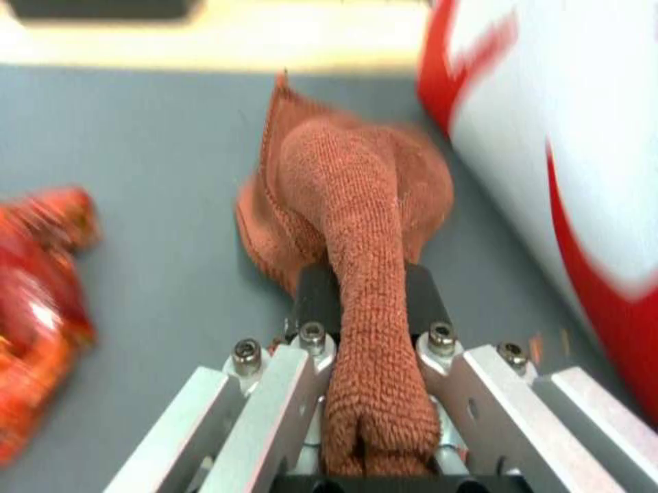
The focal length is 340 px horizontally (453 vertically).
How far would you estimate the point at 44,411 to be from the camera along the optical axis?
5.60 inches

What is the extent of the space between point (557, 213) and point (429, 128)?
153 millimetres

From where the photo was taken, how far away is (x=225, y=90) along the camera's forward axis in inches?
13.60

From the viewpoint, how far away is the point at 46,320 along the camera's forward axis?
0.136 m

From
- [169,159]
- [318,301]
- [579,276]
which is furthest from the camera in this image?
[169,159]

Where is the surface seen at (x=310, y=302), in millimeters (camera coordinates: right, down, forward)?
(-7, 13, 110)

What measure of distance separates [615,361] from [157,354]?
20.8cm

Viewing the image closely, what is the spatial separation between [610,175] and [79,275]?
0.260 metres

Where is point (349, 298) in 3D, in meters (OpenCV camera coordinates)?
(0.006, 0.011, 0.099)

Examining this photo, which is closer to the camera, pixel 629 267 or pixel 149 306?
pixel 629 267

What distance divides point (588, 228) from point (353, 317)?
10.8 centimetres

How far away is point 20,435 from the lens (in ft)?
0.403

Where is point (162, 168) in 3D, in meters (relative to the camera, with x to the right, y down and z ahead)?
(-0.133, -0.048, 0.263)

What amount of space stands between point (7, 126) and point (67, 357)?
10.85 inches

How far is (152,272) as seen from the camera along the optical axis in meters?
0.192

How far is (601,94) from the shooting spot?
12.1cm

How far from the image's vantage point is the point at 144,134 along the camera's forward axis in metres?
0.295

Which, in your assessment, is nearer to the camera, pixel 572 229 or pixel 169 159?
pixel 572 229

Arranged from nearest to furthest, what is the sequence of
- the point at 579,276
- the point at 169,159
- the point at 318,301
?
the point at 318,301 → the point at 579,276 → the point at 169,159

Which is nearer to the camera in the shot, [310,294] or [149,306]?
[310,294]

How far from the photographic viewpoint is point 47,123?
1.007 feet

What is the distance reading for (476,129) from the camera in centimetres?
19.8

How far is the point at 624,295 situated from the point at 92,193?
0.311 m
